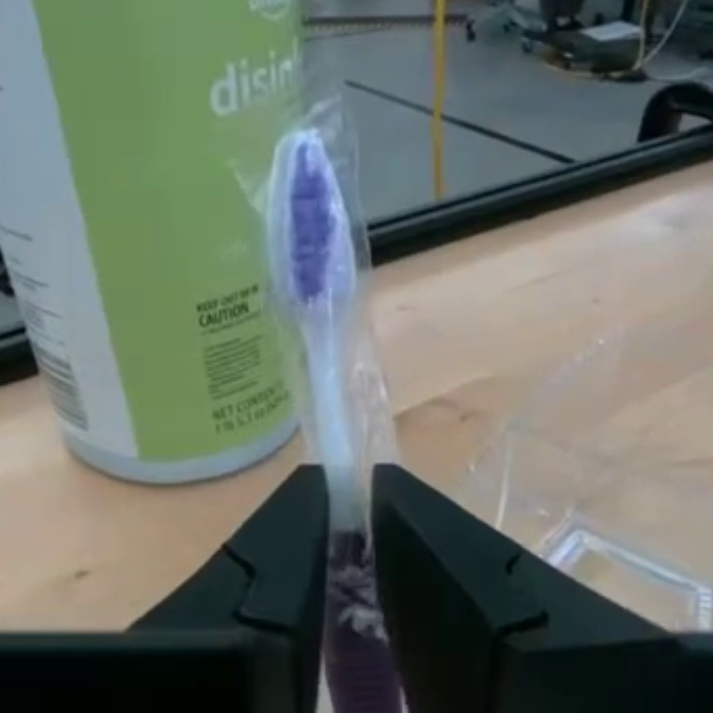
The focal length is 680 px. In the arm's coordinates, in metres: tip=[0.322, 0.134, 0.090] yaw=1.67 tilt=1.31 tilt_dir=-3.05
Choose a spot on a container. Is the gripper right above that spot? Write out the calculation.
Container: pixel (138, 197)
Spot straight below the gripper: (343, 487)
Error right in the image ≈ -0.049 m
Error up in the image ≈ 0.100 m
Image right, in the arm's axes = (cos(yaw), sin(yaw)) = (cos(1.67), sin(1.67)) = (-0.099, 0.995)
Image up, in the arm's axes = (-sin(yaw), cos(yaw)) = (-0.995, -0.099)
Move = error right × image right + error up × image up = -0.049 × (-0.099, 0.995) + 0.100 × (-0.995, -0.099) = (-0.095, -0.059) m
Target = tip + move = (0.322, 0.134) + (-0.095, -0.059) = (0.227, 0.075) m
Length of the move = √((-0.095)² + (-0.059)²) = 0.112 m
Lined up (within 0.02 m)? 0.112 ≥ 0.02, so no
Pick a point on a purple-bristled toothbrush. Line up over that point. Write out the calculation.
Purple-bristled toothbrush: pixel (317, 322)
Spot straight below the gripper: (343, 487)
Error right in the image ≈ -0.005 m
Error up in the image ≈ 0.010 m
Image right, in the arm's axes = (cos(yaw), sin(yaw)) = (cos(1.67), sin(1.67)) = (-0.099, 0.995)
Image up, in the arm's axes = (-sin(yaw), cos(yaw)) = (-0.995, -0.099)
Move = error right × image right + error up × image up = -0.005 × (-0.099, 0.995) + 0.010 × (-0.995, -0.099) = (-0.009, -0.006) m
Target = tip + move = (0.322, 0.134) + (-0.009, -0.006) = (0.313, 0.128) m
Length of the move = √((-0.009)² + (-0.006)²) = 0.011 m
Lined up before the move (within 0.02 m)? 0.011 < 0.02, so yes
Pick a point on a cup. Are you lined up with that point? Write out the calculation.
Cup: pixel (703, 478)
Spot straight below the gripper: (343, 487)
Error right in the image ≈ 0.141 m
Error up in the image ≈ 0.096 m
Image right, in the arm's axes = (cos(yaw), sin(yaw)) = (cos(1.67), sin(1.67)) = (-0.099, 0.995)
Image up, in the arm's axes = (-sin(yaw), cos(yaw)) = (-0.995, -0.099)
Move = error right × image right + error up × image up = 0.141 × (-0.099, 0.995) + 0.096 × (-0.995, -0.099) = (-0.109, 0.131) m
Target = tip + move = (0.322, 0.134) + (-0.109, 0.131) = (0.213, 0.265) m
Length of the move = √((-0.109)² + 0.131²) = 0.170 m
Lined up (within 0.02 m)? 0.170 ≥ 0.02, so no
